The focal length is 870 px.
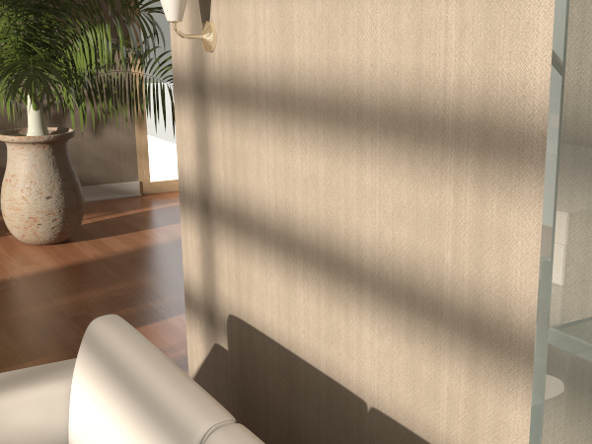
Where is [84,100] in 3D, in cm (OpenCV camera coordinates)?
(-137, -79, 586)

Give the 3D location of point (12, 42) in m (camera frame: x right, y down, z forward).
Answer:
(-1.73, -1.09, 5.56)

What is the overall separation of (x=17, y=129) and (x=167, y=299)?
1995 mm

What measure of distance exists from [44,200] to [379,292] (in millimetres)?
4276

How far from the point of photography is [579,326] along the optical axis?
1.52ft

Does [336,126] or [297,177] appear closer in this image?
[336,126]

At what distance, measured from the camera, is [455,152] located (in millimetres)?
1511

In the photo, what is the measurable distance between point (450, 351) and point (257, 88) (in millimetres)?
890

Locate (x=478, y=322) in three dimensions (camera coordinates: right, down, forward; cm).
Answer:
(32, 18, 151)

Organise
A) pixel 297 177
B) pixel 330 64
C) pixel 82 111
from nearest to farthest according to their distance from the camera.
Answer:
pixel 330 64
pixel 297 177
pixel 82 111

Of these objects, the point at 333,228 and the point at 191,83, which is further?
the point at 191,83

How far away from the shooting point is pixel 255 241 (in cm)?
229

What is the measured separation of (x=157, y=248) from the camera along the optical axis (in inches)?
226

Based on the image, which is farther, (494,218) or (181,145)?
(181,145)

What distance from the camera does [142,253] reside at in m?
5.63

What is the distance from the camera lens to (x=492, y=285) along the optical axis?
1.46 m

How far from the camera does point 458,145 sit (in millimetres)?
1501

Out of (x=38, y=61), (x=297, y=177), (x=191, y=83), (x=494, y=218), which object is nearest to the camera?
(x=494, y=218)

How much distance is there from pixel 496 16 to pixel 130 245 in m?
4.69

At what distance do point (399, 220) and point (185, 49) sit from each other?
3.63 feet

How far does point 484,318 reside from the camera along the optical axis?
1.49m

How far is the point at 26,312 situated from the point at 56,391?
2475 millimetres

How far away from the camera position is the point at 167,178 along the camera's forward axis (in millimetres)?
7577
